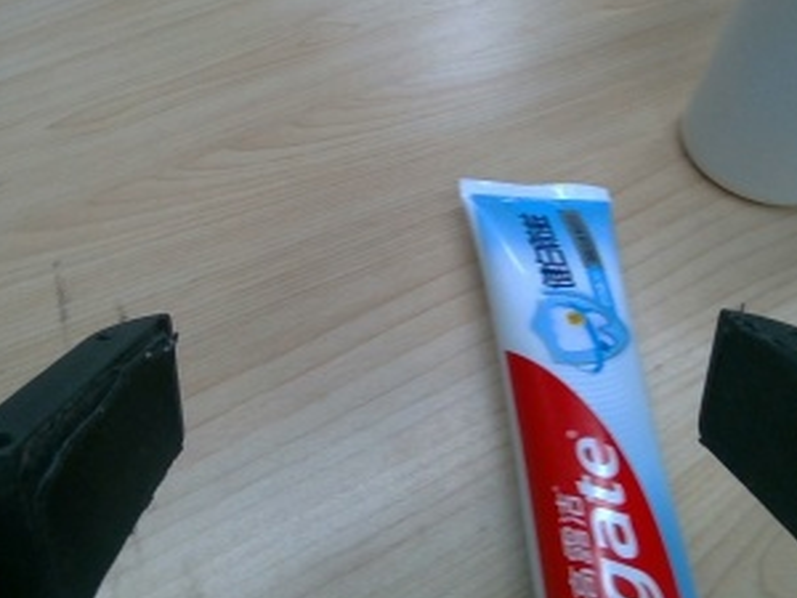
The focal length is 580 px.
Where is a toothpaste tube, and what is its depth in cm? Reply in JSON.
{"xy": [612, 575], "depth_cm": 13.3}
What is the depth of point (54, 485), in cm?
6.2
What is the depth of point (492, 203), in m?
0.21
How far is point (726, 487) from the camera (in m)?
0.17
